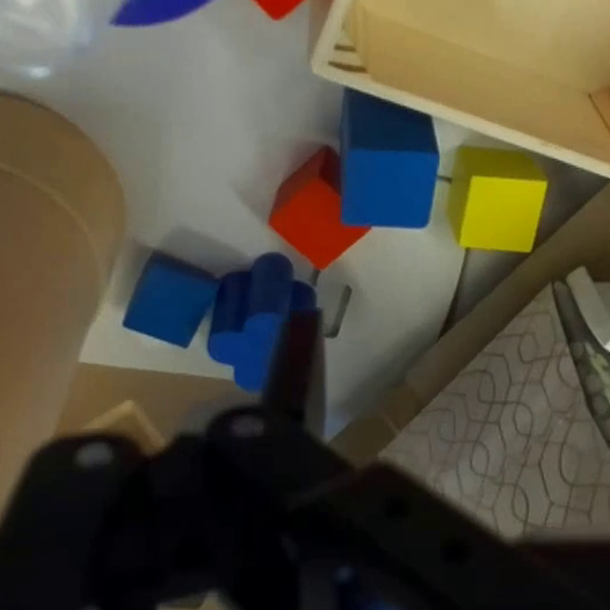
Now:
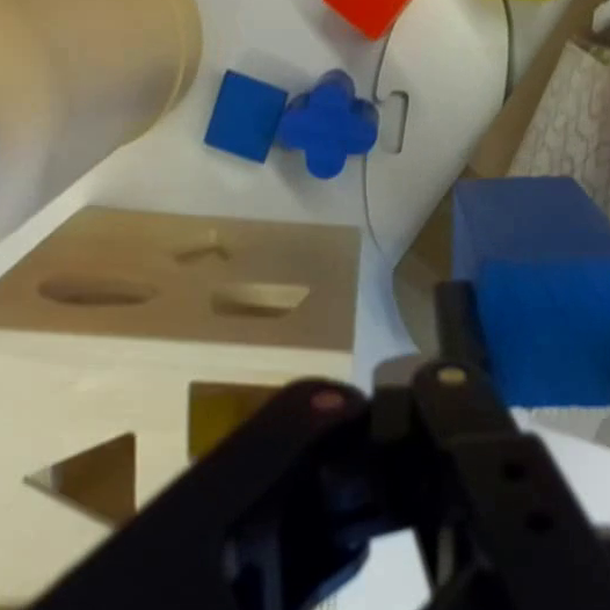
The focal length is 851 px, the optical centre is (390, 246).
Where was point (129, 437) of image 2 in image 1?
out of view
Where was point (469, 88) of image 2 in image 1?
[418, 283]
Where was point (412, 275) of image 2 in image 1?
hidden
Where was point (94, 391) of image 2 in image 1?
out of view
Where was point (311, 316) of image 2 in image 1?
hidden
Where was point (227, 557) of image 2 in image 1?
on the gripper
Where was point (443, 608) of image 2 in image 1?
on the gripper
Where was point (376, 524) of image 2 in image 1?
on the gripper
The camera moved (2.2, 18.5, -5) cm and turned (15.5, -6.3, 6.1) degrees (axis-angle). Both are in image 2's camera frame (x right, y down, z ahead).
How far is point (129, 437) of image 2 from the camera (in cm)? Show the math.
Same point in image 1: out of view, so can't triangulate
Depth ≈ 33.4 cm
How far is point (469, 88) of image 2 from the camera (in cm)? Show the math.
Same point in image 1: (418, 283)
Lens distortion: small
Without the rotation = (418, 283) rotated by (-15.5, 6.3, -6.1) degrees = (533, 515)
Shift in y = 515 - 88 = 427 px
Pixels from centre = 515 - 246 = 269 px
Depth = (focal length × move down - pixels from centre × move ahead) / shift = (851 × 18.5 - 269 × (-5)) / 427 = (15743.5 - (-1345)) / 427 = 17088.5 / 427 = 40.0 cm
